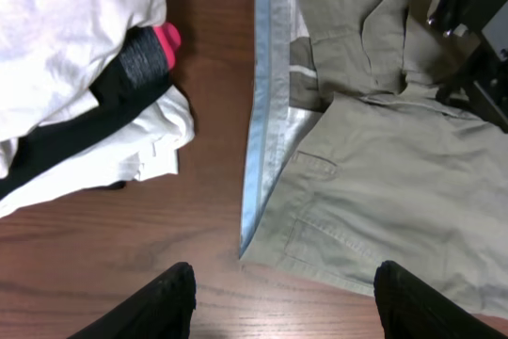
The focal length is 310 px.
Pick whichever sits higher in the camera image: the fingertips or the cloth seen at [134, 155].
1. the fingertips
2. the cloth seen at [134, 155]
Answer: 2
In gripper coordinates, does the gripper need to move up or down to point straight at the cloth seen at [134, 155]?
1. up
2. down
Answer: 2
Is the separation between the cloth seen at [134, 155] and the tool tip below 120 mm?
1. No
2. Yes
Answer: 1
